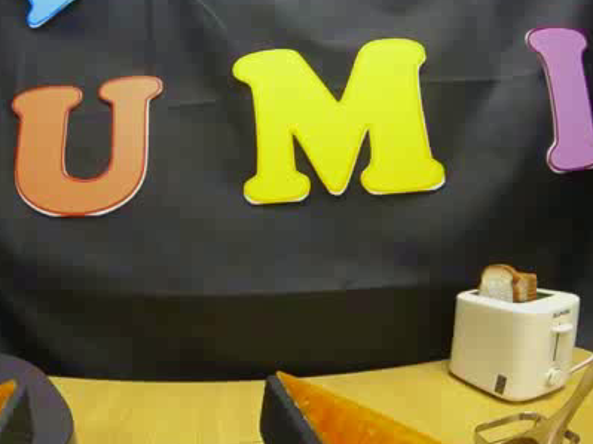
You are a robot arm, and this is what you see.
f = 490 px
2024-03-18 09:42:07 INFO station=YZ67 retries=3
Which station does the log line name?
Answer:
The log line names station YZ67.
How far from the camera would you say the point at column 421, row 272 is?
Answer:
The point at column 421, row 272 sits about 30 in away.
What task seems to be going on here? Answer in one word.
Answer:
Toasting
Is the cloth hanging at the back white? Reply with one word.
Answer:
No
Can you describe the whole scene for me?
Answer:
A white toaster with bread sticking out of the top sits on a light wooden table, with a wire-ended utensil in front of it. Behind the table hangs a black cloth with large colourful letters on it, including an orange U and a yellow M. Dark and orange gripper fingers show along the bottom edge.
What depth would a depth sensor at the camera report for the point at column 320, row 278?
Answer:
That's 29 in.
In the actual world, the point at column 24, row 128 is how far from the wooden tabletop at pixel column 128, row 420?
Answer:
Roughly 25 in.
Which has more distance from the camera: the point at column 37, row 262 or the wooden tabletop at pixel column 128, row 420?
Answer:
The point at column 37, row 262, I'd say.
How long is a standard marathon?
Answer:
About 42.2 kilometres
